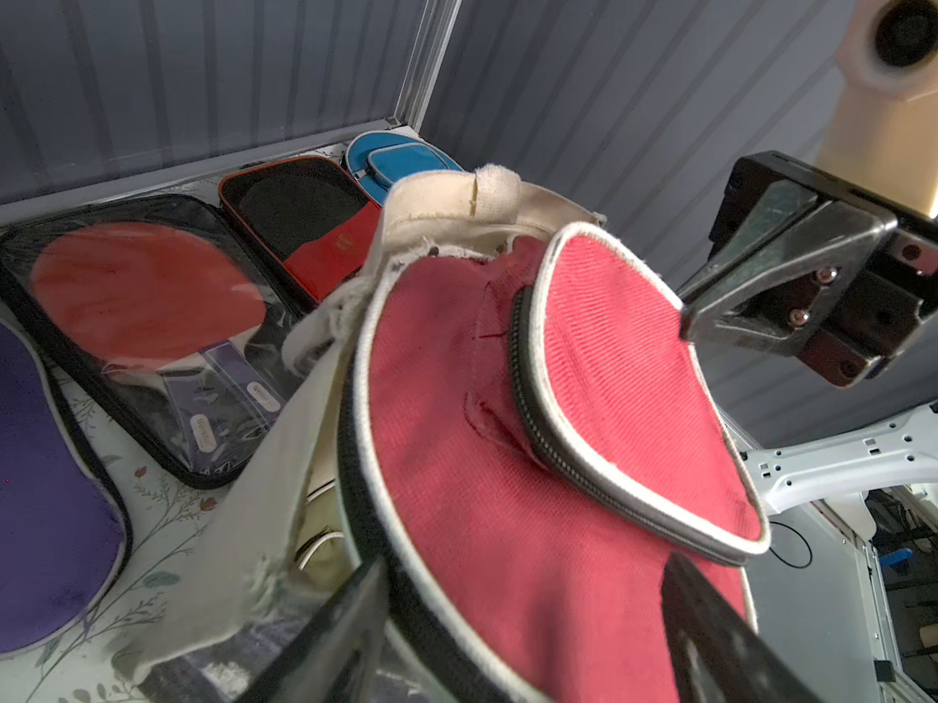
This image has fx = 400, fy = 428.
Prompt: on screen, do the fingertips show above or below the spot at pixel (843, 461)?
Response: In the photo, the fingertips are below the spot at pixel (843, 461).

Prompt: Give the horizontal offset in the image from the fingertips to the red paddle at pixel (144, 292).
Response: I'd say 34.6 cm left.

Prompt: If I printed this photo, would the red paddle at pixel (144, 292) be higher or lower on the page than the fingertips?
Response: In the photo, the red paddle at pixel (144, 292) appears higher than the fingertips.

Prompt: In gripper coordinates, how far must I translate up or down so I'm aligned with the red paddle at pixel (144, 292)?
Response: Shift 3.1 cm down.

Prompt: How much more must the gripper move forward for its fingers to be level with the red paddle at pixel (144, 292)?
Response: Around 28.2 cm forward.

